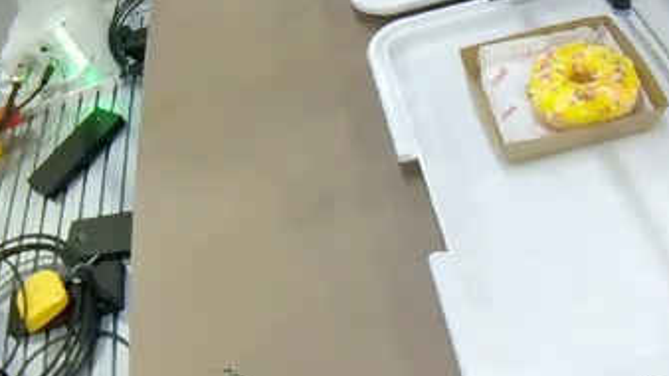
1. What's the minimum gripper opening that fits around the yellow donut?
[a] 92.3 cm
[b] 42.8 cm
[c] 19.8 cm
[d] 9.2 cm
[d] 9.2 cm
